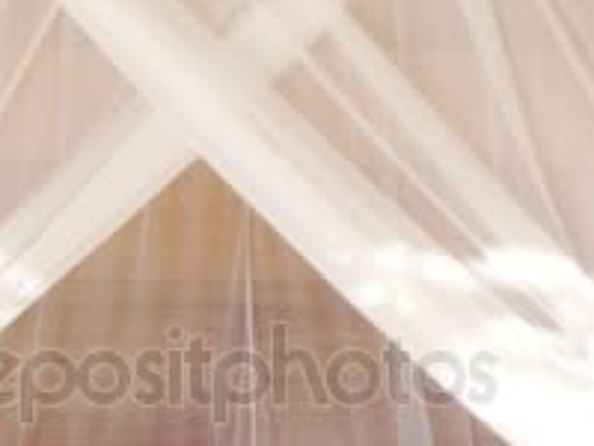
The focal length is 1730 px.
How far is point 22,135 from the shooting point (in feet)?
6.77

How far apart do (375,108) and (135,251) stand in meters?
1.30

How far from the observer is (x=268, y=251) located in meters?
3.21

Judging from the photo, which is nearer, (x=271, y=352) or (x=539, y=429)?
(x=539, y=429)

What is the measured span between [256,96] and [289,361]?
1.35m

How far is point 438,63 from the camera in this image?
201cm

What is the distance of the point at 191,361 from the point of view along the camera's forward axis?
10.6ft

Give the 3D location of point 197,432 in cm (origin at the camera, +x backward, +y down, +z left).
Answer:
(-327, 40, 19)

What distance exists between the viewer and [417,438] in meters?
3.27

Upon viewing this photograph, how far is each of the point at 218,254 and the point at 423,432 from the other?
1.67 ft

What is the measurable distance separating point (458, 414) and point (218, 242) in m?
0.55

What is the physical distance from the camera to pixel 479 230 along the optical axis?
77.8 inches

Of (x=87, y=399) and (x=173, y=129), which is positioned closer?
(x=173, y=129)

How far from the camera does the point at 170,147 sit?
79.6 inches

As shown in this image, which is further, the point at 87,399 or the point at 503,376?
the point at 87,399

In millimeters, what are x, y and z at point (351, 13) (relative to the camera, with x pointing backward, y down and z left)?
(-2003, -242, -63)

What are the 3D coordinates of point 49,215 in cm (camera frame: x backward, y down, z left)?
(-205, -1, 30)

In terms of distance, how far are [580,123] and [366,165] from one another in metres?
0.24

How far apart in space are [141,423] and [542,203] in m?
1.47

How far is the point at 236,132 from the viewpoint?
6.37 feet

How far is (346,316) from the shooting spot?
3.22 metres
